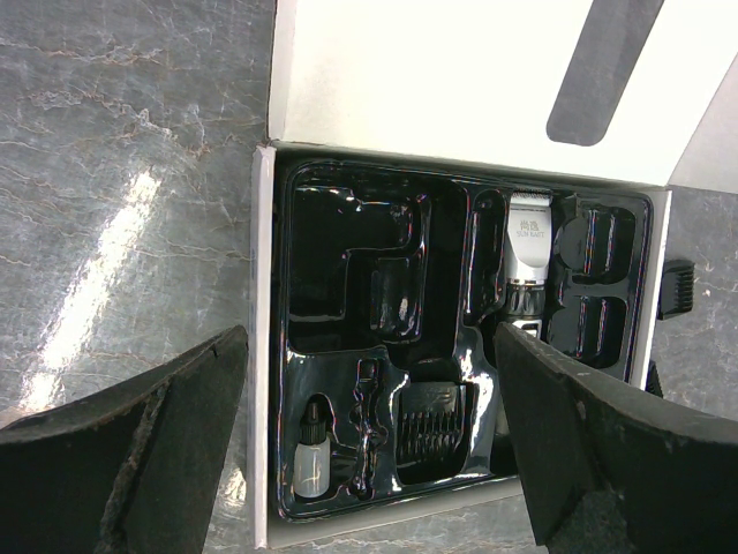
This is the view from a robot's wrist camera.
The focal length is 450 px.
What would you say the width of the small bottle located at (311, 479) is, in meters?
0.019 meters.
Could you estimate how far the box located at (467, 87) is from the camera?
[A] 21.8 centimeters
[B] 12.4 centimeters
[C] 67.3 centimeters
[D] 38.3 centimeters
[A]
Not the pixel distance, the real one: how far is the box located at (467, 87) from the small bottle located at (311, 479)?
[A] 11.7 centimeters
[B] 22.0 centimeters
[B]
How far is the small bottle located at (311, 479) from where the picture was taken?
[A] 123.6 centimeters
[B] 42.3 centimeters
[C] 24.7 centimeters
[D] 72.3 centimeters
[C]
